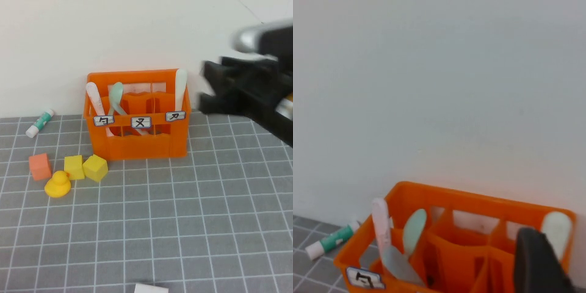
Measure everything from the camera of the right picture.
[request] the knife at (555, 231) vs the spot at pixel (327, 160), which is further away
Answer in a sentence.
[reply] In this photo, of the knife at (555, 231) and the spot at pixel (327, 160), the more distant one is the spot at pixel (327, 160).
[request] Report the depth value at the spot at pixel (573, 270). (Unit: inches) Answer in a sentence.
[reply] Seen from the camera, the spot at pixel (573, 270) lies at a depth of 17.5 inches.
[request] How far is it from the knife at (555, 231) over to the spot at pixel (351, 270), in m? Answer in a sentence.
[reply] The direct distance between the knife at (555, 231) and the spot at pixel (351, 270) works out to 0.207 metres.
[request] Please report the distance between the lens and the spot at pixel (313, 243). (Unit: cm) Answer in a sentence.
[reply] From where the picture was taken, the spot at pixel (313, 243) is about 58.5 centimetres away.
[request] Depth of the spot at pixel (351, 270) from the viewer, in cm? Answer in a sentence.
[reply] From the lens, the spot at pixel (351, 270) is about 36.8 centimetres away.
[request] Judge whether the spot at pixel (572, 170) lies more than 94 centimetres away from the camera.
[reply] No
